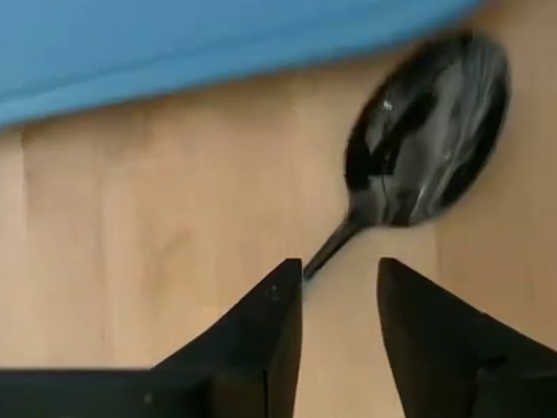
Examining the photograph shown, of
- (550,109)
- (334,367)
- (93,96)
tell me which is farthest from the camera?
(93,96)

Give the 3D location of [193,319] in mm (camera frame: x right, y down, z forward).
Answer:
(-35, 47, 188)

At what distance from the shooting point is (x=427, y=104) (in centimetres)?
14.0

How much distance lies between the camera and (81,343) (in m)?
0.214

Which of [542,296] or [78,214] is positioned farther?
[78,214]

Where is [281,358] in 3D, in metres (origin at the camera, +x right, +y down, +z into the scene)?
(0.001, 0.024, 0.071)

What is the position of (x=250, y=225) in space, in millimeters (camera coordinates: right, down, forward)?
(-11, 6, 176)

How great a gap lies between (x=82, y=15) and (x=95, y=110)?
47mm

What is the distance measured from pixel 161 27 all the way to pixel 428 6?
0.386ft

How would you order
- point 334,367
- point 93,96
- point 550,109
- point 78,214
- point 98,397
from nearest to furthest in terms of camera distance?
point 98,397
point 550,109
point 334,367
point 93,96
point 78,214

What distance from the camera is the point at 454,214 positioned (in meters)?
0.144

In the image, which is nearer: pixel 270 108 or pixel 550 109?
pixel 550 109

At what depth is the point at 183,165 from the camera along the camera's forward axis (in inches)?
7.45

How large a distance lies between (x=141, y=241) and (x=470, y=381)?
6.49 inches

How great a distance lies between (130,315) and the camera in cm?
20.2

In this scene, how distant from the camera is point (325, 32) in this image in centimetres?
14.4

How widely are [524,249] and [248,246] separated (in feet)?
0.328

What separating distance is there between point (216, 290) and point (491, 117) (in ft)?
0.403

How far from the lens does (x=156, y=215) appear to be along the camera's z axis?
0.640ft

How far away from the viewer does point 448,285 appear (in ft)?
0.477

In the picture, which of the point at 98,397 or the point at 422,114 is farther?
the point at 422,114

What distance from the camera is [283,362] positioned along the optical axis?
0.074 meters

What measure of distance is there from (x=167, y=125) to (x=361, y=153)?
0.289ft
